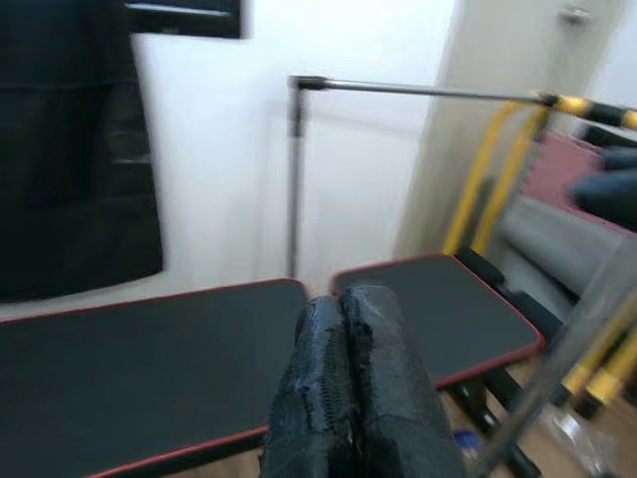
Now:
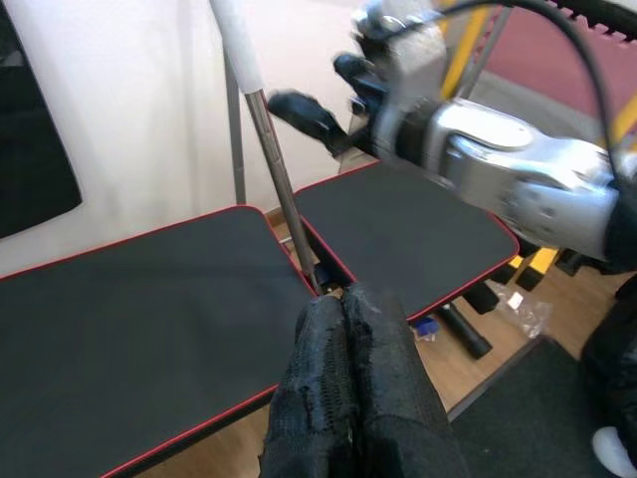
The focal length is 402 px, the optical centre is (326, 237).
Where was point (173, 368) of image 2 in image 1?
[204, 392]
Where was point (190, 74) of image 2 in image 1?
[265, 179]
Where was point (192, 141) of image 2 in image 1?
[260, 232]
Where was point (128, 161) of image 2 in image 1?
[207, 242]
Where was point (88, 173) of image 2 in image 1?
[175, 247]
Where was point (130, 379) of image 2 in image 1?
[169, 394]
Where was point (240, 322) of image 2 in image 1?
[265, 365]
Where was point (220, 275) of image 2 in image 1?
[257, 327]
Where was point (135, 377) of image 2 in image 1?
[173, 393]
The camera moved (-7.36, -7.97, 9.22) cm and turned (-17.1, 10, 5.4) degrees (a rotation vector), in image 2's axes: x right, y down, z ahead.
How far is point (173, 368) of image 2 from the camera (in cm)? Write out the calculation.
Same point in image 1: (204, 392)
Lens distortion: small
Corrected for the turn = (204, 392) rotated by (17.1, -10, -5.4) degrees = (144, 284)
Parallax in y = 284 - 368 = -84 px
Pixels from centre = 284 - 237 = 47 px
Depth = (focal length × move down - pixels from centre × move ahead) / parallax = (402 × (-7.97) - 47 × 9.22) / (-84) = (-3203.94 - 433.34) / (-84) = -3637.28 / (-84) = 43.3 cm
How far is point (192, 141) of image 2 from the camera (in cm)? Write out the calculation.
Same point in image 1: (260, 232)
Lens distortion: small
Corrected for the turn = (260, 232) rotated by (17.1, -10, -5.4) degrees = (173, 115)
Parallax in y = 115 - 141 = -26 px
Pixels from centre = 115 - 237 = -122 px
Depth = (focal length × move down - pixels from centre × move ahead) / parallax = (402 × (-7.97) - (-122) × 9.22) / (-26) = (-3203.94 - (-1124.84)) / (-26) = -2079.1 / (-26) = 80.0 cm
